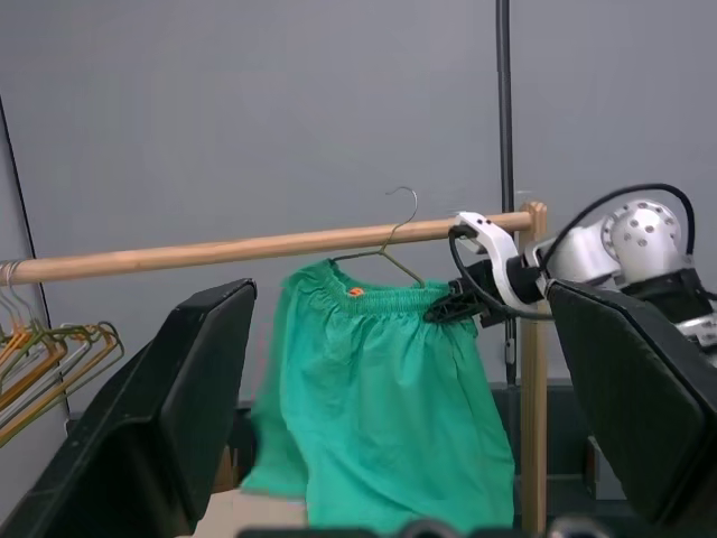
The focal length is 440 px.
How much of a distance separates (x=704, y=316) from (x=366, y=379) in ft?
0.979

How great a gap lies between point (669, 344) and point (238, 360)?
0.078m

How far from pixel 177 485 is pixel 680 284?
349mm

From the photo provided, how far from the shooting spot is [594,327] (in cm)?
8.6

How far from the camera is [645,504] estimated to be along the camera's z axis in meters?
0.069

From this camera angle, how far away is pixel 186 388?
6.7cm

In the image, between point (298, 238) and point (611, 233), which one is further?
point (298, 238)

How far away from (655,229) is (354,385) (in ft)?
1.042

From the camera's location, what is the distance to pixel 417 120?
787 mm

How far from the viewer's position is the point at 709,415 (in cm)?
5.8

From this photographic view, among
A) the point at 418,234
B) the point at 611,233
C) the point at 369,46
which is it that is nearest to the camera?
the point at 611,233

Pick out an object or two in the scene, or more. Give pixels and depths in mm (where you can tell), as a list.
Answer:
- wire hanger (382, 250)
- wooden rail (224, 248): 443 mm
- shorts (387, 404): 471 mm

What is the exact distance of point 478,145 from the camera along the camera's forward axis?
788mm

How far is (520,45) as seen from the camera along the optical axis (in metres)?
0.758

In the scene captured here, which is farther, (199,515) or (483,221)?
(483,221)

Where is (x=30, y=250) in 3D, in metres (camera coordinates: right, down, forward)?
(-0.625, -0.033, 0.856)

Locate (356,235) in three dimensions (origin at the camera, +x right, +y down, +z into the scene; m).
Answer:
(0.001, -0.031, 0.435)

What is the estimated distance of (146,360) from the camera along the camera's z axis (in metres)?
0.068
